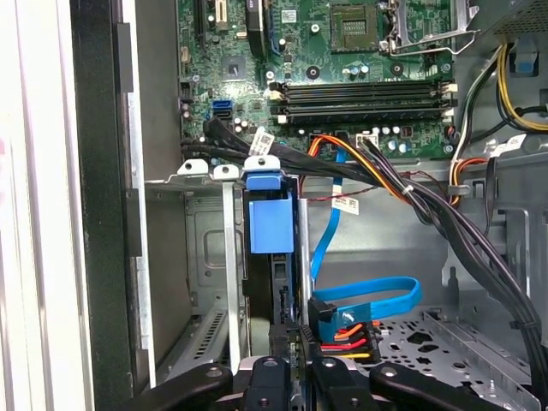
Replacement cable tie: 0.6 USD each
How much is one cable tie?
0.6 USD
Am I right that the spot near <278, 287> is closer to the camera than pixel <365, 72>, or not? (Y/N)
Y.
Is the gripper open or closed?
It looks closed, or nearly so.
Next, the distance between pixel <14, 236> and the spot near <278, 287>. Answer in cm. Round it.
31 cm.
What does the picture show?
A gripper reaches into an open desktop computer case with a green circuit board, black cables and blue plastic parts.
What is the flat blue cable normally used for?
It carries data between a drive and the motherboard.
